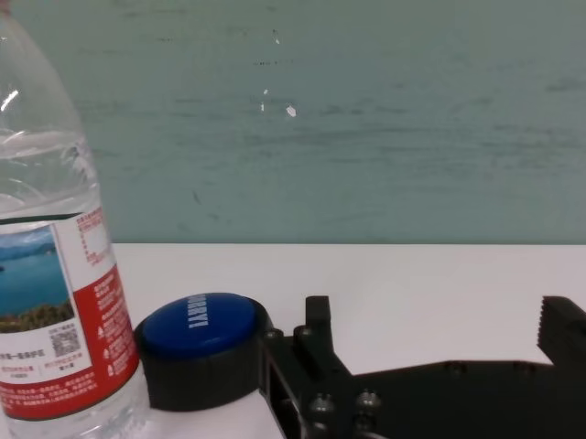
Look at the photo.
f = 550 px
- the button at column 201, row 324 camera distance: 0.30 m
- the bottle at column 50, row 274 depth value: 0.22 m
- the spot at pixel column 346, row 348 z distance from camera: 0.34 m
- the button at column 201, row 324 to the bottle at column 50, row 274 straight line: 0.10 m
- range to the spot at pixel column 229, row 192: 0.53 m
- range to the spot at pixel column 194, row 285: 0.45 m
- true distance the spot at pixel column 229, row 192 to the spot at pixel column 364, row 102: 0.15 m
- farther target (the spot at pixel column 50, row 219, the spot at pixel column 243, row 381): The spot at pixel column 243, row 381
